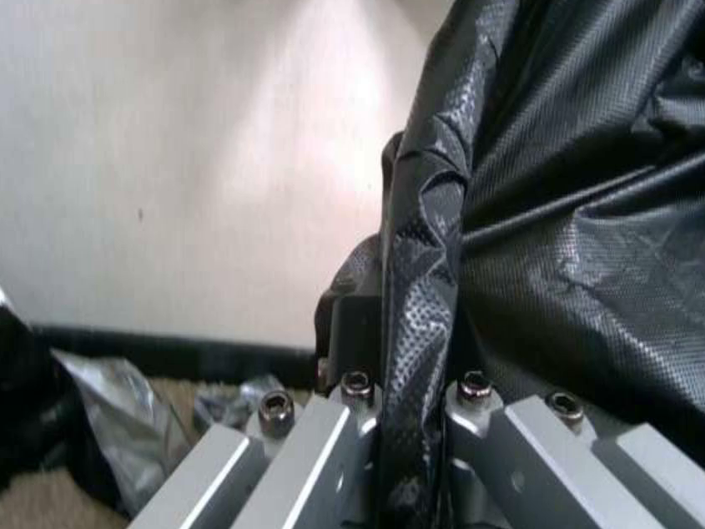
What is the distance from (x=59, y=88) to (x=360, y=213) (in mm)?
266

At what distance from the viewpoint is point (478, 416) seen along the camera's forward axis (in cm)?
9.6

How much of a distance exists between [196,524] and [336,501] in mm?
28

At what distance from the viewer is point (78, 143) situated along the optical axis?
13.42 inches

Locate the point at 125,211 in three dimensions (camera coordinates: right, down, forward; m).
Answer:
(-0.210, -0.037, 0.375)

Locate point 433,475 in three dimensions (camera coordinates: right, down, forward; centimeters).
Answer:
(1.9, 3.8, 9.6)

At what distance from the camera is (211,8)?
0.314m

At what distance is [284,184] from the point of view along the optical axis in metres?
0.391

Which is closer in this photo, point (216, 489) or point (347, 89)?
point (216, 489)

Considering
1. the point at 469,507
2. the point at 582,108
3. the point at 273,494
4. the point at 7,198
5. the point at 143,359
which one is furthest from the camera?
the point at 143,359

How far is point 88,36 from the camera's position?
12.12 inches

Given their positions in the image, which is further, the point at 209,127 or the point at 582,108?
the point at 209,127

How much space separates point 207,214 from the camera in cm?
39.2

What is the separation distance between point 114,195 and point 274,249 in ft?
0.487

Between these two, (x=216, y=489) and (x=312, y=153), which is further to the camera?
(x=312, y=153)

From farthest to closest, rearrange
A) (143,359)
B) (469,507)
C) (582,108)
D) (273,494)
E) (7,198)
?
(143,359), (7,198), (582,108), (469,507), (273,494)

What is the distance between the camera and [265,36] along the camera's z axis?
330 millimetres

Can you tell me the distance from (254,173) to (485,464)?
328mm

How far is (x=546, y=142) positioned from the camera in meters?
0.146

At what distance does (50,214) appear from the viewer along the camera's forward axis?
1.193 feet

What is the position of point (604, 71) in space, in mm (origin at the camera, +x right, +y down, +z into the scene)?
(88, -51, 142)

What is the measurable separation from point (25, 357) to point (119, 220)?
121 mm
